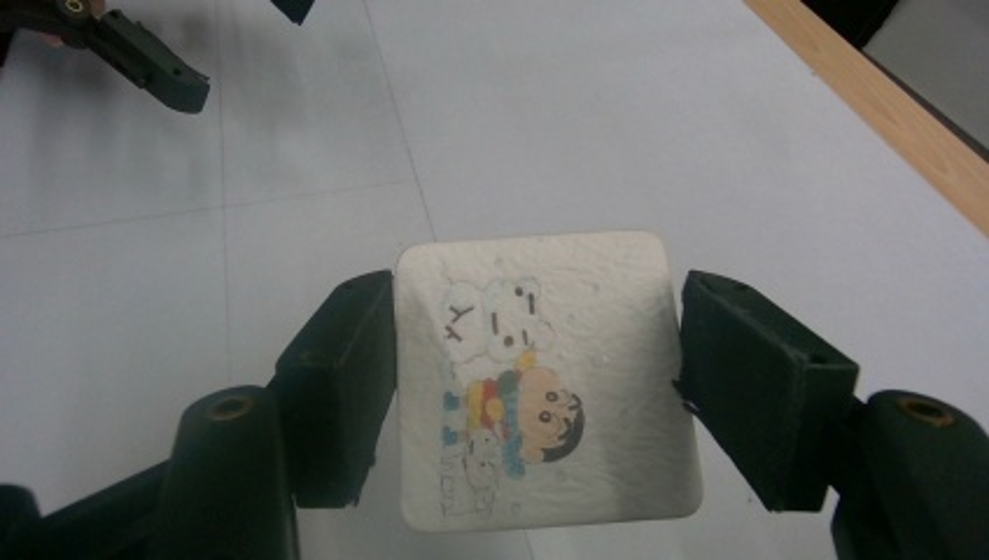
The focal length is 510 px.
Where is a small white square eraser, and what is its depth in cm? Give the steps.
Position in the image: (546, 428)
Opposite edges: (534, 239), (553, 523)
Apparent span = sqrt((553 - 534)^2 + (523 - 239)^2) = 285 px
Physical span ≈ 4.7 cm
Depth = focal length * physical span / apparent span = 510 * 4.7 / 285 = 8.4 cm
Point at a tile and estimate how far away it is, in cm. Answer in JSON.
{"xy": [110, 288], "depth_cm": 20.5}
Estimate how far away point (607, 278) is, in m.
0.090
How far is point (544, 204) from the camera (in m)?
0.258
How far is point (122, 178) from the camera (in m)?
0.236
